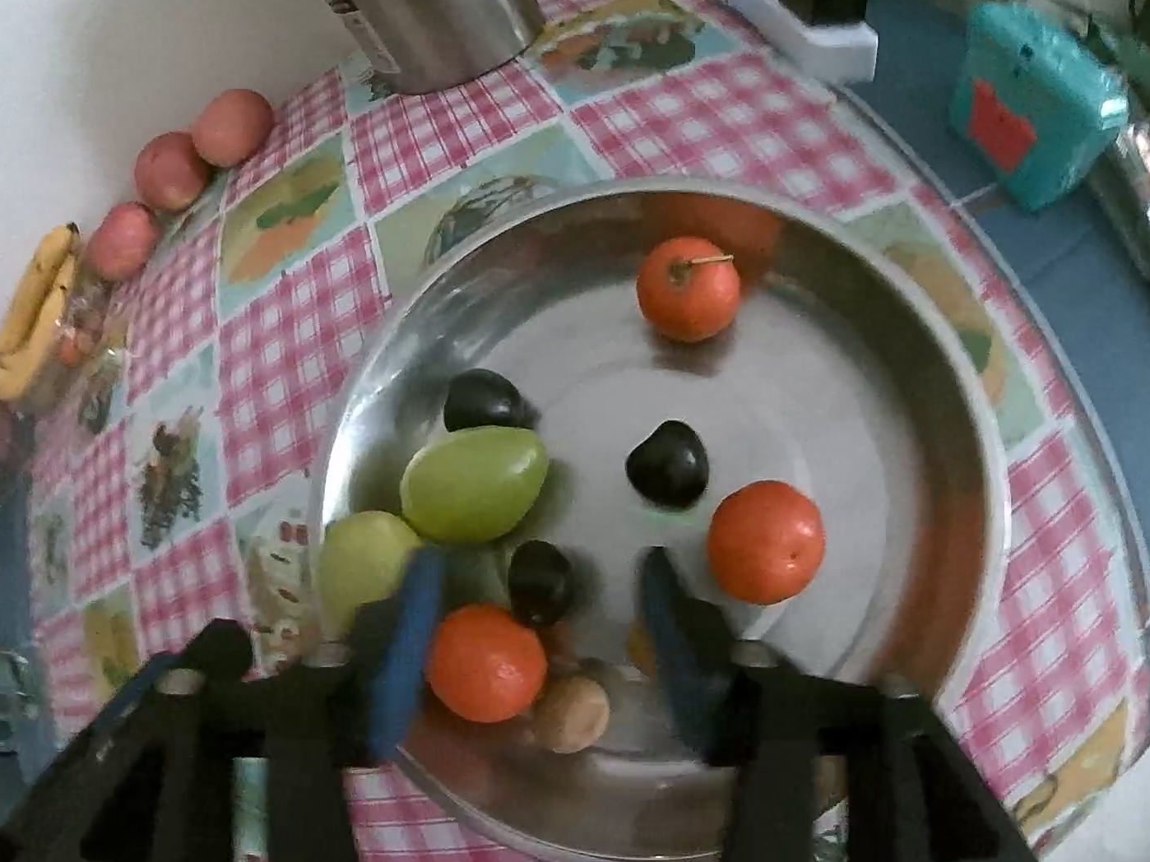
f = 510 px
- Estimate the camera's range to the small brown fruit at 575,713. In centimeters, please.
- 13.5 cm.
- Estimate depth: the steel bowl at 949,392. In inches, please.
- 4.6 in.
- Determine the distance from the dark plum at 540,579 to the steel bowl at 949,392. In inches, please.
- 5.5 in.
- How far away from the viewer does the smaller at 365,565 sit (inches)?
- 5.5 in.
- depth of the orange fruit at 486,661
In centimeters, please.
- 13.4 cm.
